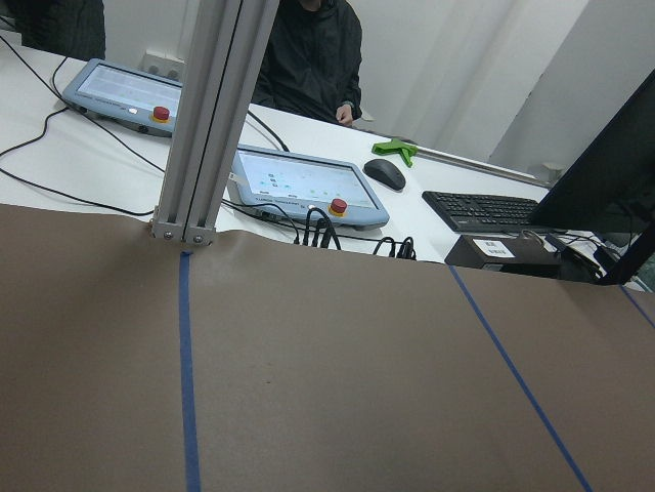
I'm wondering how far pixel (528, 457) is from pixel (39, 206). (in centimeters) Leave out the unit. 69.1
Check whether the distance from the camera to pixel (9, 406) exceeds 60 centimeters. Write 1 for yes and 0 for no. 0
Quick one: depth of pixel (170, 289)? (in centimeters) Leave out the unit. 48.7
depth from camera for pixel (39, 206)
(in centimeters) Leave out the unit. 66.2
What distance separates pixel (325, 185) from the camera? (in centimeters) Leave out the unit. 94.9
What's the camera's distance to pixel (252, 180)? (in centimeters) Leave out the unit. 86.2
From the camera, how far is pixel (451, 99)? (in centimeters) Leave out the unit. 249.6
